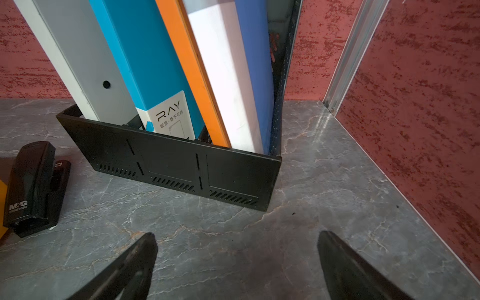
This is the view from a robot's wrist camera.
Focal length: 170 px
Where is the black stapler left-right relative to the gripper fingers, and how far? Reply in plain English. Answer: 22.2 cm left.
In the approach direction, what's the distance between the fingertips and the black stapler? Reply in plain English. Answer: 8.9 cm ahead.
